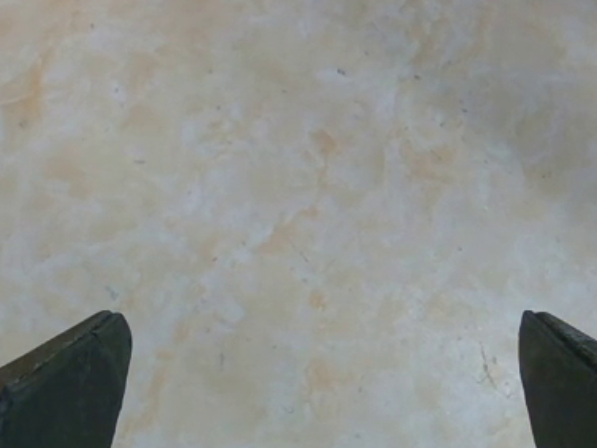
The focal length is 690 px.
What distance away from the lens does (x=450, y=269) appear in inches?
18.19

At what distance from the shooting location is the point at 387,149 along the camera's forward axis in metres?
0.49

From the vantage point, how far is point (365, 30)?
0.51 meters

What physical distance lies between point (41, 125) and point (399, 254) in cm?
25.8

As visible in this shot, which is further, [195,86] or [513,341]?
[195,86]

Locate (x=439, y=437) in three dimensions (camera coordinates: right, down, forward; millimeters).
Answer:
(90, 136, 428)

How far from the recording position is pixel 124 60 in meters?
0.49

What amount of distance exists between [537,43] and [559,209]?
13.5 centimetres

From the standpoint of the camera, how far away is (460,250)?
1.532 feet

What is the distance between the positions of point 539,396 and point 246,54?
40.8cm

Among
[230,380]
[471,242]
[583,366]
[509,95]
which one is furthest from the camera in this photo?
[509,95]

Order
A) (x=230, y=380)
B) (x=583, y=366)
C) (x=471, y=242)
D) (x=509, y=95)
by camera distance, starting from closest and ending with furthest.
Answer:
(x=583, y=366)
(x=230, y=380)
(x=471, y=242)
(x=509, y=95)

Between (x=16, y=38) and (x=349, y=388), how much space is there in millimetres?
335

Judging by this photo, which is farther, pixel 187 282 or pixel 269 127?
pixel 269 127

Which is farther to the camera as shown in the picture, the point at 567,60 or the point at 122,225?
the point at 567,60

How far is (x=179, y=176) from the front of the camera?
46.8 cm

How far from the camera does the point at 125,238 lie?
1.485 ft

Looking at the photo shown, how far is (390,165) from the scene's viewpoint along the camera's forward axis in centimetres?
48.2

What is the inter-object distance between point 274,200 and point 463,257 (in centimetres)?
13.5

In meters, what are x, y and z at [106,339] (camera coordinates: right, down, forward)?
(-0.038, 0.023, 0.136)

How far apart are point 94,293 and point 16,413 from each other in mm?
355

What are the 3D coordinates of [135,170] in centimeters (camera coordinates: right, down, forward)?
(-11.0, -3.6, 46.7)

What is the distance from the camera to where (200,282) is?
17.61 inches
